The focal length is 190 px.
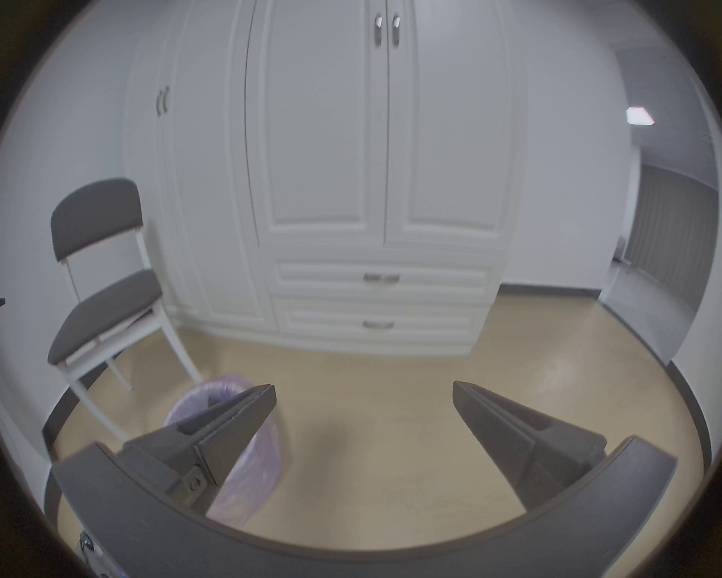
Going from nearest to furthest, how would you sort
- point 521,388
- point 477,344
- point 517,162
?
point 517,162, point 521,388, point 477,344

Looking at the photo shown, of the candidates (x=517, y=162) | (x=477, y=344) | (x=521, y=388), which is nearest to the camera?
(x=517, y=162)

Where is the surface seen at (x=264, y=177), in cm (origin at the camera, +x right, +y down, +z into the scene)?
(-27.7, -32.2, 47.6)

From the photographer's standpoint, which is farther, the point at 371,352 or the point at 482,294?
the point at 371,352

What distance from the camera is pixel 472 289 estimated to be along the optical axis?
1.909ft

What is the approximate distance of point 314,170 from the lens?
0.464m

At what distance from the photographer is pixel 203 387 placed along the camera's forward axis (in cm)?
34.1

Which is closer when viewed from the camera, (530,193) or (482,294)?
(482,294)

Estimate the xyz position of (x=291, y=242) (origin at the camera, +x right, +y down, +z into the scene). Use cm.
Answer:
(-20.9, -14.2, 56.6)

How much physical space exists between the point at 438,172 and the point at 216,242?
74.3cm

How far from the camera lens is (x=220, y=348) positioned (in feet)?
2.504

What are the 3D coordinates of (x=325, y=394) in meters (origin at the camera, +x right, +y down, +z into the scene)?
(-0.121, 0.358, 0.610)

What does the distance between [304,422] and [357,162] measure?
75.8 centimetres

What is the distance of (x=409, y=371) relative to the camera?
694 mm

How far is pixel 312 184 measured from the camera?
48.2 centimetres

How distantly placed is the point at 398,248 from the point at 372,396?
0.482 meters

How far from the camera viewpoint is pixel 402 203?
0.490 metres

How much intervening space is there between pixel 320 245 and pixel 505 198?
55.7 centimetres

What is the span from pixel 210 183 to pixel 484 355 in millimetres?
1228

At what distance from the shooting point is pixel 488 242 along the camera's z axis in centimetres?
50.9

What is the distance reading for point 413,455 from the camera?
42.6cm

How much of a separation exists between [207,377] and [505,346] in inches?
51.46
